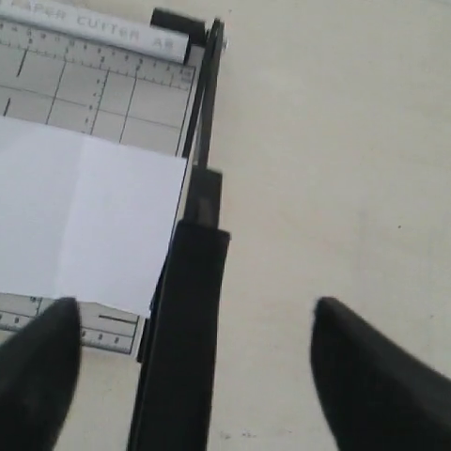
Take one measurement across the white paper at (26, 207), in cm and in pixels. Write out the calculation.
Real span ≈ 11.0 cm
Edges: (8, 293), (44, 126)
Span in pixels = √((44 - 8)² + (293 - 126)²) = 171 px
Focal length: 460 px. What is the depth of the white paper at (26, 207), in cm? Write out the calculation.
Distance from the camera = focal length × real span / span in pixels = 460 × 11.0 / 171 = 29.6 cm
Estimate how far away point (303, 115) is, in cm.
38.1
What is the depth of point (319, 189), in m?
0.365
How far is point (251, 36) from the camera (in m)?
0.396
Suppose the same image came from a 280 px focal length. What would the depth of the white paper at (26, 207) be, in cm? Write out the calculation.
Distance from the camera = focal length × real span / span in pixels = 280 × 11.0 / 171 = 18.0 cm
